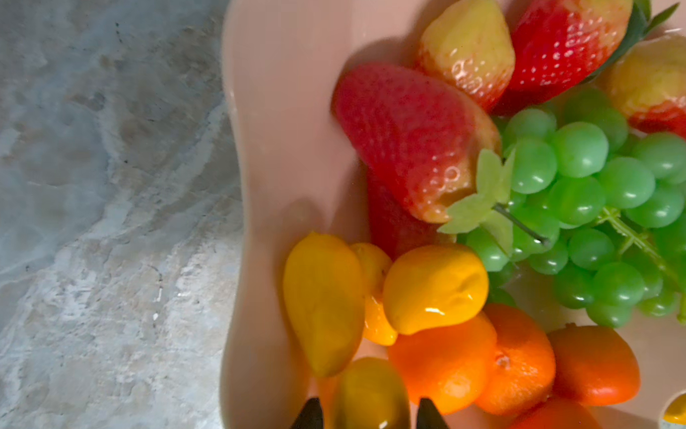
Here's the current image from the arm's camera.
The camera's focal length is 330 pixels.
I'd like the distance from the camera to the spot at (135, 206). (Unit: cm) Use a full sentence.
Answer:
Seen from the camera, the spot at (135, 206) lies at a depth of 13.7 cm.
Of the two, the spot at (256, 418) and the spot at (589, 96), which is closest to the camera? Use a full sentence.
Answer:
Of the spot at (256, 418) and the spot at (589, 96), the lower depth value goes to the spot at (256, 418).
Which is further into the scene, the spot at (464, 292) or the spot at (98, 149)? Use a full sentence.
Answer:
Of the spot at (464, 292) and the spot at (98, 149), the one farther from the camera is the spot at (98, 149).
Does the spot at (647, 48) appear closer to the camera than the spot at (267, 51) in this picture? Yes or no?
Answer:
no
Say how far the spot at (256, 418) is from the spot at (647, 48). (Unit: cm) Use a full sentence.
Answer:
In the real scene, the spot at (256, 418) and the spot at (647, 48) are separated by 18.6 cm, point to point.
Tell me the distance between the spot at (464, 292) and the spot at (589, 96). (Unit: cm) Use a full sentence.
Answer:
The straight-line distance between the spot at (464, 292) and the spot at (589, 96) is 10.4 cm.
